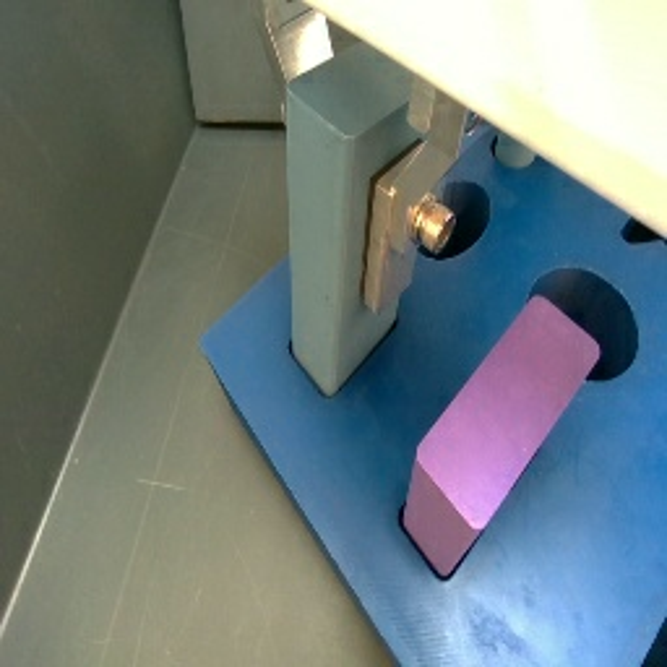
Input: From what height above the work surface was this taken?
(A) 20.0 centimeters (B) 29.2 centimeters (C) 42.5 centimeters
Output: (A) 20.0 centimeters
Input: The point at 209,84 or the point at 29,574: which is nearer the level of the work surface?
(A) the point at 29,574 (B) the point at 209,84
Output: (A) the point at 29,574
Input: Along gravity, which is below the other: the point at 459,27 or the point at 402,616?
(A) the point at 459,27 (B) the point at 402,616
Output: (B) the point at 402,616
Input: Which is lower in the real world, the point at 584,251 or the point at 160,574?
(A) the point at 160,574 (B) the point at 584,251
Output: (A) the point at 160,574
